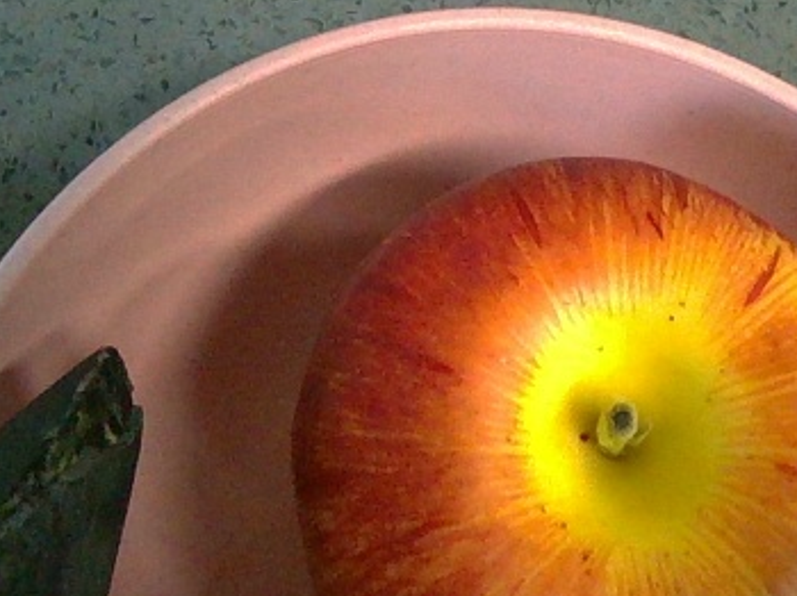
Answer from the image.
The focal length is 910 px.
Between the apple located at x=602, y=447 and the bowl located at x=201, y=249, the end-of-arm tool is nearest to the apple.
